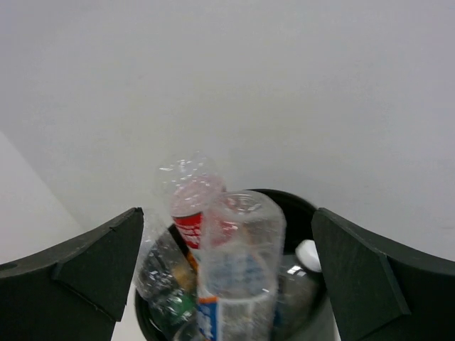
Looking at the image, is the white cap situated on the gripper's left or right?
Right
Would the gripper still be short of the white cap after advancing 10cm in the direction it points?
No
